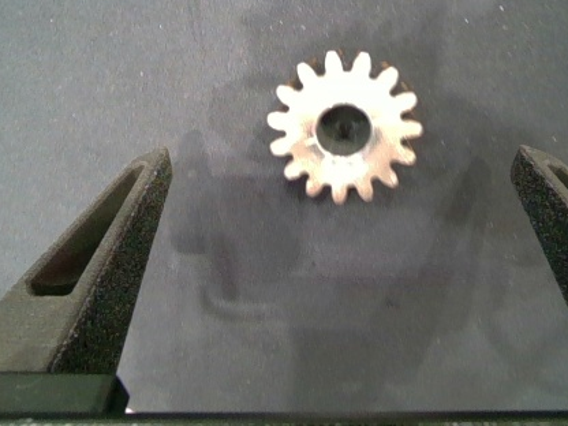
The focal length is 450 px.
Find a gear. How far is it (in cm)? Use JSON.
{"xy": [347, 131], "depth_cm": 14.4}
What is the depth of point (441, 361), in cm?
17.2
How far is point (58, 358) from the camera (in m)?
0.07
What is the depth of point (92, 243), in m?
0.09
